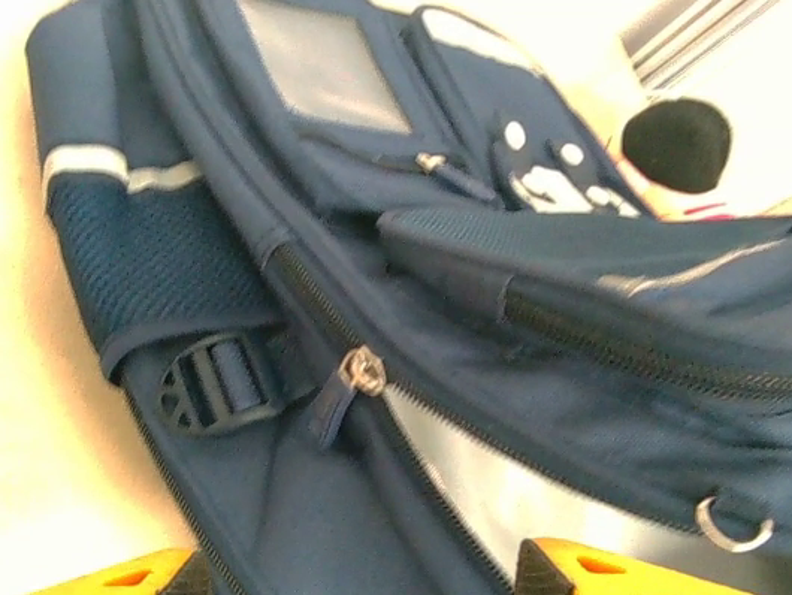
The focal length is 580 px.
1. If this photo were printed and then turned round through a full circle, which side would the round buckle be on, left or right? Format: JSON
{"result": "right"}
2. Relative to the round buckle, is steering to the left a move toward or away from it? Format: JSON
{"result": "away from"}
